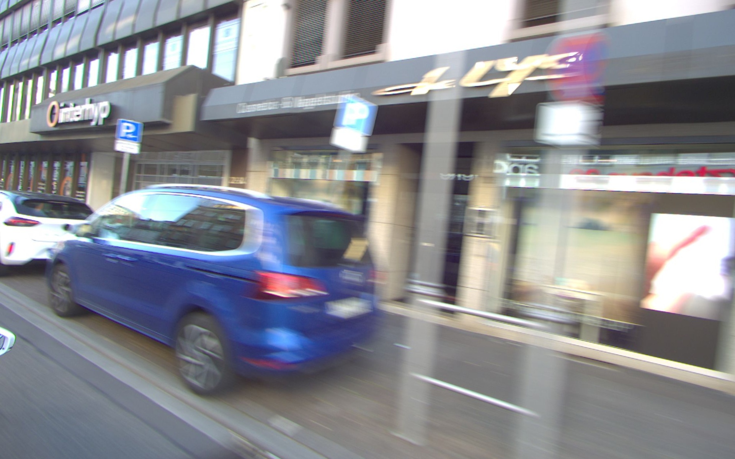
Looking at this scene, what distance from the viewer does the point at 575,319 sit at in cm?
520

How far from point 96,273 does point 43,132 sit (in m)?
10.5

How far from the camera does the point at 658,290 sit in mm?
4868

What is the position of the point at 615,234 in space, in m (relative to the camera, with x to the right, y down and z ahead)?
(3.63, -0.07, 5.56)

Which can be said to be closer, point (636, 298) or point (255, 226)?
point (255, 226)

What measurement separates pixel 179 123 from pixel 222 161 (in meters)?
3.79

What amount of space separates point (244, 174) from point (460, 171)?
523 centimetres

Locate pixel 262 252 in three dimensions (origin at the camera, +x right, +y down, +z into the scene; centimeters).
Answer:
(-82, 10, 290)

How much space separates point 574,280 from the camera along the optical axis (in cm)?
579

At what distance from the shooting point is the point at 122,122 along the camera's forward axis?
821 cm

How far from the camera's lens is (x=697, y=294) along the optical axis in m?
4.67

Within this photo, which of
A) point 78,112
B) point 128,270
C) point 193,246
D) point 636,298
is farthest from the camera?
point 78,112

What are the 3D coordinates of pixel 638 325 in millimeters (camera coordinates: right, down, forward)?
(3508, 1073, 4922)

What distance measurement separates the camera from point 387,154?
6985 mm

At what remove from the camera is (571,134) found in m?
2.20

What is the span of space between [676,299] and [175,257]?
229 inches

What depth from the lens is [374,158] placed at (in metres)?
8.55

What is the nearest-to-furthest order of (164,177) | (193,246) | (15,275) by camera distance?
(193,246)
(15,275)
(164,177)

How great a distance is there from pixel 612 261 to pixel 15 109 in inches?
994

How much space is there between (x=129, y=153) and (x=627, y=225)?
9589mm

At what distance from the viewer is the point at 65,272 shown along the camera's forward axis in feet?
15.2

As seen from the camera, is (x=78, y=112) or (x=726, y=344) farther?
(x=78, y=112)

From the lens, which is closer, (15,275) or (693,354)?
(693,354)
